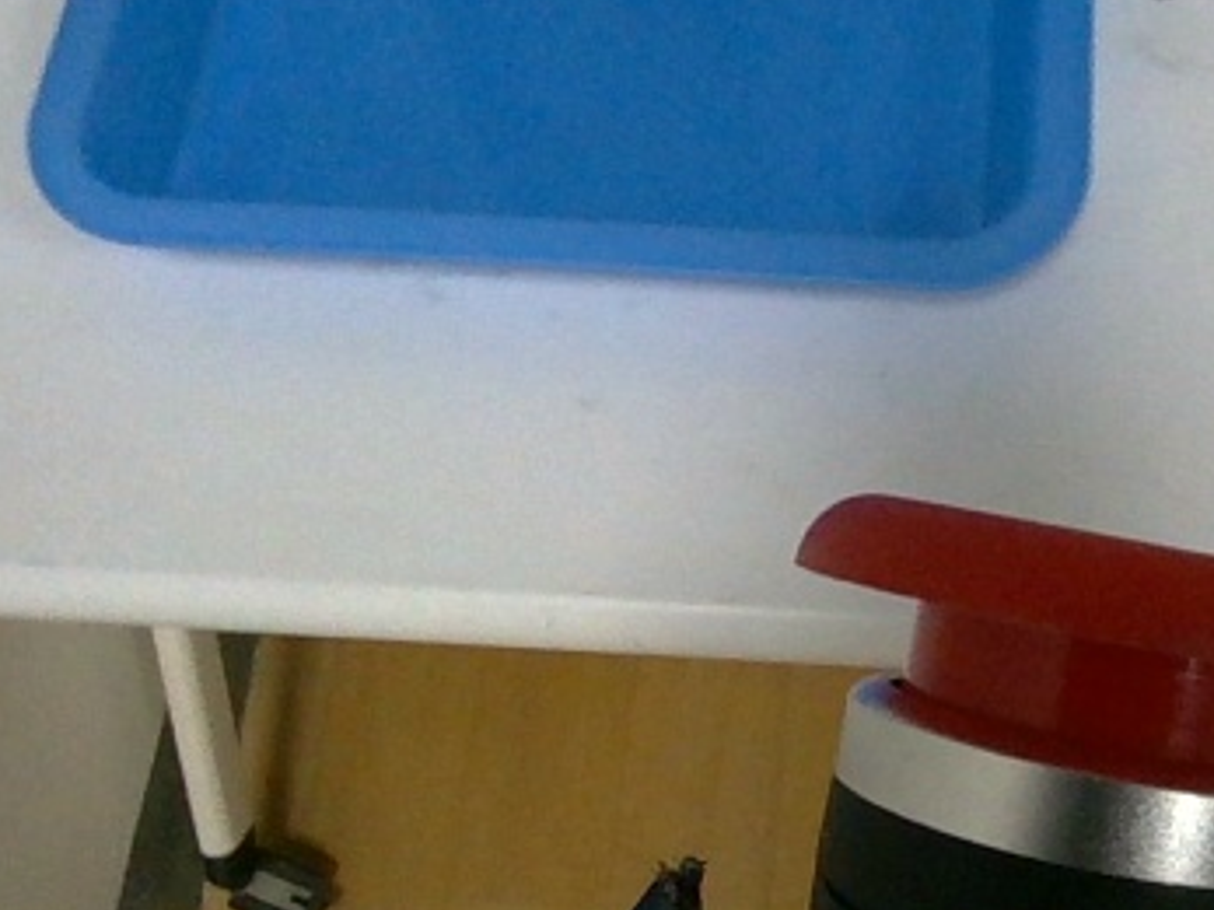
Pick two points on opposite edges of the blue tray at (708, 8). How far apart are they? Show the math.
Physical size ≈ 29.6 cm
Opposite edges: (68, 7), (1089, 7)
Size in the image = 1089 - 68 = 1021 px
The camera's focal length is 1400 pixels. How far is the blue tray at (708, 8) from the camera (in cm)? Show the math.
Distance = focal length × physical size / size in the image = 1400 × 29.6 / 1021 = 40.6 cm
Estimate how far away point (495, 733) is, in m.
1.21
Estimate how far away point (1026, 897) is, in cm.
7.7
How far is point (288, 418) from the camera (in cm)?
37.0
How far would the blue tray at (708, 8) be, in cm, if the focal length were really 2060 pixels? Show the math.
Distance = focal length × physical size / size in the image = 2060 × 29.6 / 1021 = 59.7 cm
